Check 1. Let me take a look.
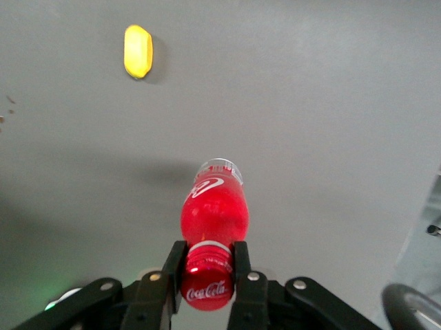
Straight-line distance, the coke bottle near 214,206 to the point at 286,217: 42.7 centimeters.
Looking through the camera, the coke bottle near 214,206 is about 16.7 centimeters away.
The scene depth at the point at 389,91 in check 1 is 49.4 centimeters.
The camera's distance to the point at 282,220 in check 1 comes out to 56.3 centimeters.
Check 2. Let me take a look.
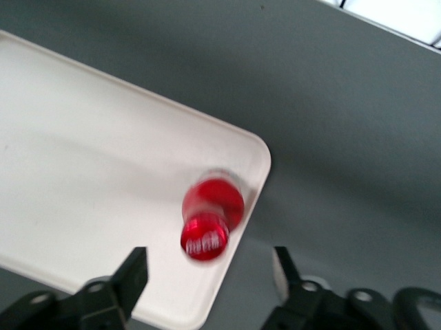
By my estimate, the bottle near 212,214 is 16.6 centimeters from the camera.
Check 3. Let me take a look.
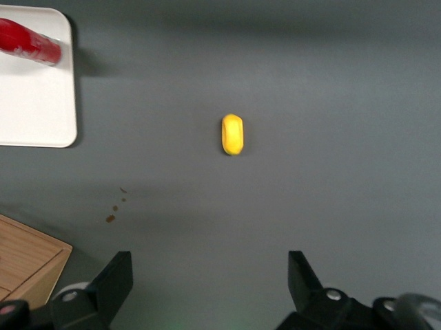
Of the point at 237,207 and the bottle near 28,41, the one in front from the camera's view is the bottle near 28,41.
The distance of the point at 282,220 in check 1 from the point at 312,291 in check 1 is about 48.1 centimeters.
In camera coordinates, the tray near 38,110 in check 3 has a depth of 54.0 centimeters.
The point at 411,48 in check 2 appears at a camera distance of 31.9 centimeters.
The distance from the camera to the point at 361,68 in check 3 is 55.7 centimeters.
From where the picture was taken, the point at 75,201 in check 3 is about 58.2 centimeters away.
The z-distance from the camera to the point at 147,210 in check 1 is 55.6 centimeters.
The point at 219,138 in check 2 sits 32.4 centimeters from the camera.
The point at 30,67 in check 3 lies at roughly 52.4 centimeters from the camera.
